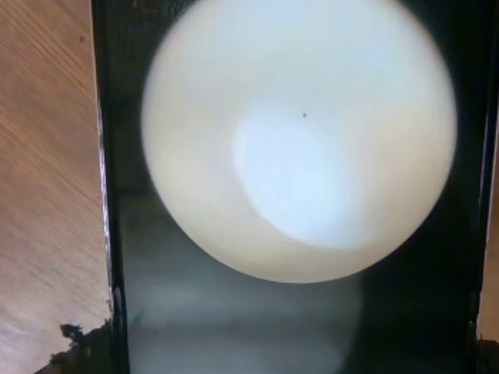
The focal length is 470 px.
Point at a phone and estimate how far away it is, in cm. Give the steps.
Pixel: (329, 363)
Opposite edges: (105, 198), (489, 198)
Size in pixels = 489 - 105 = 384 px
Physical size ≈ 7.0 cm
Depth = focal length × physical size / size in pixels = 470 × 7.0 / 384 = 8.6 cm
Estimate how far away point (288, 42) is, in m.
0.077
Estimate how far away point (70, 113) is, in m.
0.211
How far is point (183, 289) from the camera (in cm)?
8.7
